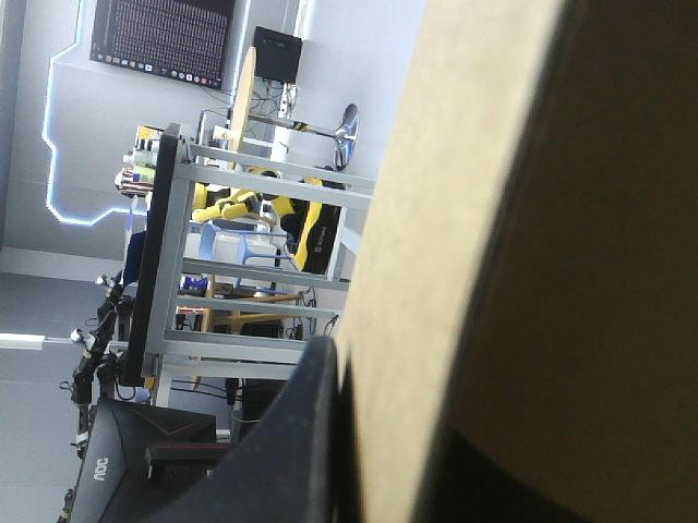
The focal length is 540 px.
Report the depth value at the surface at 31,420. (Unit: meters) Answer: Around 4.149 m.
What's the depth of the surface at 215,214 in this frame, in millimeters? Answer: I'd say 3629 mm.
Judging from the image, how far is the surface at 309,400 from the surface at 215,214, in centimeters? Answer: About 364.8 cm, straight-line.
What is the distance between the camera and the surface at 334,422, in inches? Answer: It's 3.5 in away.
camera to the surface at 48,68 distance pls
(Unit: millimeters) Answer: Estimated at 5853 mm.
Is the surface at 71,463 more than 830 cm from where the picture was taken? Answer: no
